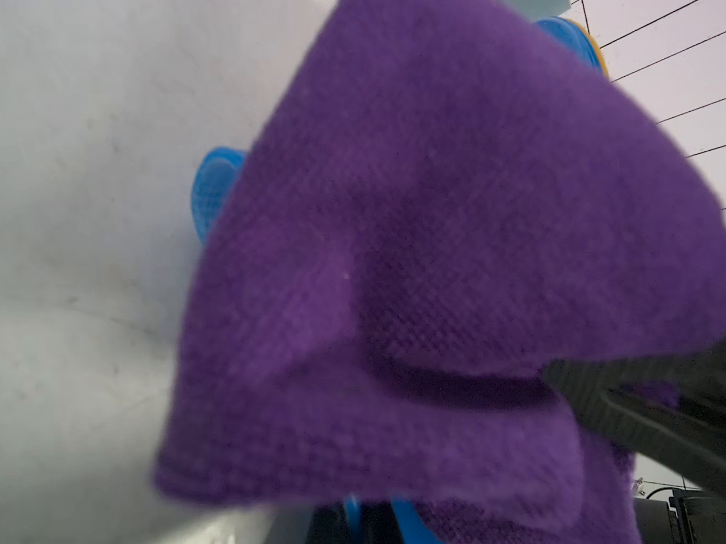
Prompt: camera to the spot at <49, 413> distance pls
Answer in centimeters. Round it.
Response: 6cm from the camera.

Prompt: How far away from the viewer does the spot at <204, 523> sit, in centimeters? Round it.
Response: Somewhere near 7cm.

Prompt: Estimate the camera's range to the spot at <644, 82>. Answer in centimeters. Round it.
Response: Around 59cm.

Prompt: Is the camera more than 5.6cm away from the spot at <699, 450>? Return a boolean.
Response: true

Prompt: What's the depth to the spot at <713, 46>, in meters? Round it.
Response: The depth is 0.55m.

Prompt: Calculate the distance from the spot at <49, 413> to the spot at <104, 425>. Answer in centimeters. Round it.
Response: It's about 1cm.

